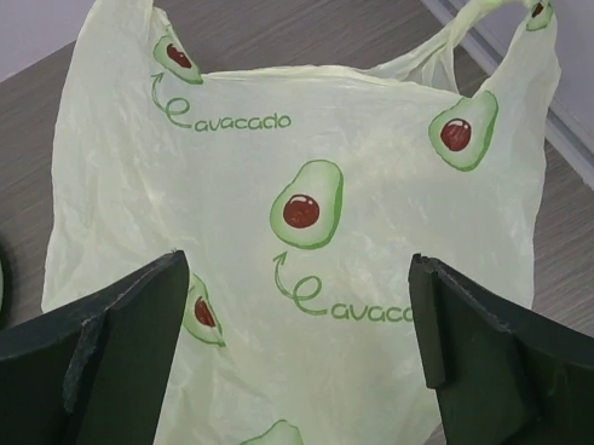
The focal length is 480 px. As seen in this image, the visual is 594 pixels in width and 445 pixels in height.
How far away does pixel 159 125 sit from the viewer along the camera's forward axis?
32.0 centimetres

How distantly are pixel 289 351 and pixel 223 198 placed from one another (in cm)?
10.2

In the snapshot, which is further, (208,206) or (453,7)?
(453,7)

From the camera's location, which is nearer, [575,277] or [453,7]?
[575,277]

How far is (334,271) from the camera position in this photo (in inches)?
10.56

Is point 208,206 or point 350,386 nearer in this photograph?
point 350,386

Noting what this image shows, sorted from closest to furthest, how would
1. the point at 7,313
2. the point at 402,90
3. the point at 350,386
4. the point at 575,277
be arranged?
1. the point at 350,386
2. the point at 402,90
3. the point at 575,277
4. the point at 7,313

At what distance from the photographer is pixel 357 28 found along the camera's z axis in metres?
0.462

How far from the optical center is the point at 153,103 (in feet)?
1.061

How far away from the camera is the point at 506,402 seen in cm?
8.1

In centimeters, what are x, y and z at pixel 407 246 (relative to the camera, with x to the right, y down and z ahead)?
(6.3, 1.3, 27.2)

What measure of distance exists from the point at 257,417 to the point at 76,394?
22.3cm

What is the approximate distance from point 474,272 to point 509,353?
0.197 m

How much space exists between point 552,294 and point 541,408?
11.38 inches

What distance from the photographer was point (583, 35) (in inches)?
13.46

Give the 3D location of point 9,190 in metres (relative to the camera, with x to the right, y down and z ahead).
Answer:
(-0.301, -0.034, 0.497)

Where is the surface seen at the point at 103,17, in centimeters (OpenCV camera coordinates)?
(-14.0, -14.9, 34.1)

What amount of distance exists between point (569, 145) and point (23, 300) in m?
0.488

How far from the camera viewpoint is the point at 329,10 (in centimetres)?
48.1

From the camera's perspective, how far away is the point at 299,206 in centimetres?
28.6

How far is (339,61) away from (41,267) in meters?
0.343

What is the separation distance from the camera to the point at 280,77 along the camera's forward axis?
315 millimetres

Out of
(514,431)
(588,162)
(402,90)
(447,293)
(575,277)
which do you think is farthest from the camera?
(588,162)
